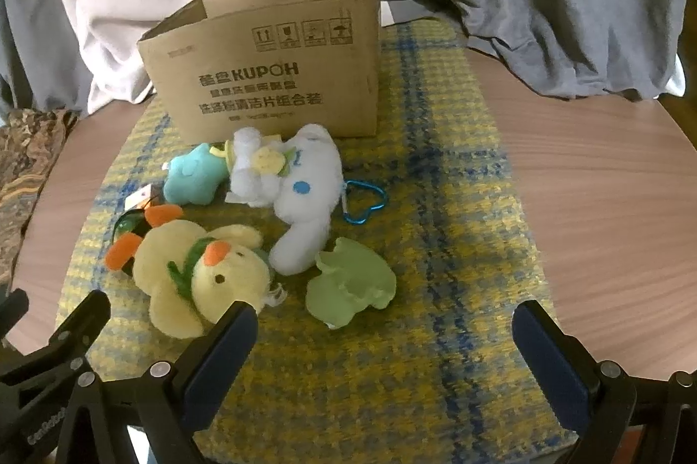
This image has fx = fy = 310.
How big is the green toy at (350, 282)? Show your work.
Physical size ~ 6.0 cm
Edge pixels: (322, 321), (373, 251)
Size in pixels = sqrt((373 - 322)**2 + (321 - 251)**2) = 87 px
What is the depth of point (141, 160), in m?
0.32
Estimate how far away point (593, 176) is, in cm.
29.0
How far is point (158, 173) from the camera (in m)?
0.30
